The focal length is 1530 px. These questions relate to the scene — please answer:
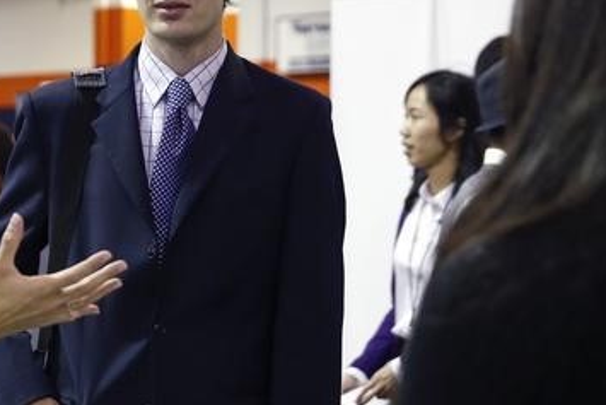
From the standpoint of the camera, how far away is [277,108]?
2196 mm

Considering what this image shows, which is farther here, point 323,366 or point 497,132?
point 497,132

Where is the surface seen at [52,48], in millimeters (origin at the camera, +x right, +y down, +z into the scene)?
(-3190, -1962, 19420)

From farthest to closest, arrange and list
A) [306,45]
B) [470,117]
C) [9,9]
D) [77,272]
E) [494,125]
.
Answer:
[9,9]
[306,45]
[470,117]
[494,125]
[77,272]

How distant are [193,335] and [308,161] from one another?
1.00 ft

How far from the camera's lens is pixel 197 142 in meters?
2.15

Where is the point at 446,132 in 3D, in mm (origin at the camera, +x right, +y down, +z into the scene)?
(337, -164, 3691)

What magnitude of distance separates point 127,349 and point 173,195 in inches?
8.9

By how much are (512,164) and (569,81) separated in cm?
7

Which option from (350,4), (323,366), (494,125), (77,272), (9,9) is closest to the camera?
(77,272)

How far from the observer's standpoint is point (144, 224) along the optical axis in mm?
2104

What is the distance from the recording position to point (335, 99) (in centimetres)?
538

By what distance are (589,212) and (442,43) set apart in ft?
13.5

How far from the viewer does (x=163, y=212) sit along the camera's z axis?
6.99ft

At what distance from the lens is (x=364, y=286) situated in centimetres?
521

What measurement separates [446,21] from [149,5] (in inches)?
122

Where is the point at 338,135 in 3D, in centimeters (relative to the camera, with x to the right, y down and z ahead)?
(12, -23, 530)

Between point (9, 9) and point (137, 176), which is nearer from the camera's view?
point (137, 176)

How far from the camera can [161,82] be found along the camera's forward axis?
7.27ft

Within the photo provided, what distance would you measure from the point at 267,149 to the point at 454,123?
1568mm

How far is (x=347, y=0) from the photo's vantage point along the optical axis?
5329 millimetres

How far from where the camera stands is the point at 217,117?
216cm

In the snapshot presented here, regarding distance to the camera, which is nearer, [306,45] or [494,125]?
[494,125]
